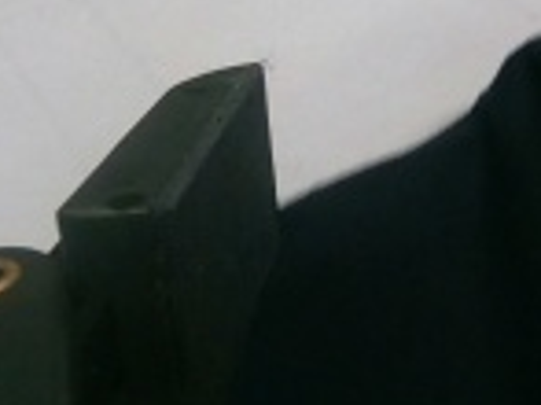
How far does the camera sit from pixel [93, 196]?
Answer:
8.3 cm
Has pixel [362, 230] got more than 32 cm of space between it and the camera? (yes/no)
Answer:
no
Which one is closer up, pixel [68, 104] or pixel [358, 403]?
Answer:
pixel [358, 403]
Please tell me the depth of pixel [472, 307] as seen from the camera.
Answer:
18.8 cm
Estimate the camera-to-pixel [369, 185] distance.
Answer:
21.1 cm
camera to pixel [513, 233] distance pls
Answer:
19.6 cm
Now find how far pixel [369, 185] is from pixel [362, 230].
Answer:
1.4 cm
